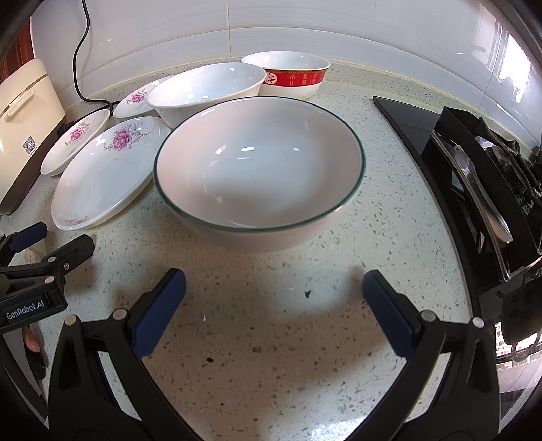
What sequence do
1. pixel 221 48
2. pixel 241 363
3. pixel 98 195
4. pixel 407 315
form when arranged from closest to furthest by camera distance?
pixel 407 315, pixel 241 363, pixel 98 195, pixel 221 48

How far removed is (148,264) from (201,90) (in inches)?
6.85

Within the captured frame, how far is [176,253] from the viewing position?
120 millimetres

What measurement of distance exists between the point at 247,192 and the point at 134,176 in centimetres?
11.8

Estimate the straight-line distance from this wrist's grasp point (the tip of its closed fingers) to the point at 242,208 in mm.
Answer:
43

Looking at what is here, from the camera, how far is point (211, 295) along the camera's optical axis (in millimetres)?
105

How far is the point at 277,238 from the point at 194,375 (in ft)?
0.292

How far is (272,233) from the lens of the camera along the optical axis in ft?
0.223

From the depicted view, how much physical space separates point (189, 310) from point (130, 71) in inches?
16.19

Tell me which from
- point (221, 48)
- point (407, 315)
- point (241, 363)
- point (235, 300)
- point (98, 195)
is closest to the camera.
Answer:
point (407, 315)

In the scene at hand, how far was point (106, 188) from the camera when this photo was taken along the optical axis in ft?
0.499

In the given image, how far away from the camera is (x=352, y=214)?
0.138 m

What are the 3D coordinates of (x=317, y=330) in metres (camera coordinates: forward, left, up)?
(0.095, -0.024, -0.063)

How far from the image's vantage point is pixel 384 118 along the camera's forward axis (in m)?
0.217

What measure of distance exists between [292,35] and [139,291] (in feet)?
1.164

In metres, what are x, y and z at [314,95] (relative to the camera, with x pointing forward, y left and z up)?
(0.245, -0.057, 0.158)

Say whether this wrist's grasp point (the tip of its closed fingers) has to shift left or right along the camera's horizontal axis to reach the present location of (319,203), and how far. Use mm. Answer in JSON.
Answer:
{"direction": "right", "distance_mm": 26}

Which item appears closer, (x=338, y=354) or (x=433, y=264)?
(x=338, y=354)

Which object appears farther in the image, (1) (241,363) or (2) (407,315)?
(1) (241,363)

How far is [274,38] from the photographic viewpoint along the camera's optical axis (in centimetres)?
23.0

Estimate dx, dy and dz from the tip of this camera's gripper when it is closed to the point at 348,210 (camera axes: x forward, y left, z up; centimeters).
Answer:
(1.1, -5.3, 3.8)

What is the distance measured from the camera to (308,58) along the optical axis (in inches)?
8.28

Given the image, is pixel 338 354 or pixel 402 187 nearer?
pixel 338 354

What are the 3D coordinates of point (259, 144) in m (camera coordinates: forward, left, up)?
(0.139, 0.009, 0.047)

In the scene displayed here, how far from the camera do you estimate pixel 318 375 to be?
0.263ft

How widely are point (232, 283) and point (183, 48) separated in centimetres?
35.2

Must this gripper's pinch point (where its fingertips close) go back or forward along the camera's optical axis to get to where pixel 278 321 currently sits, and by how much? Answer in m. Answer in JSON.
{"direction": "back", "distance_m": 0.031}
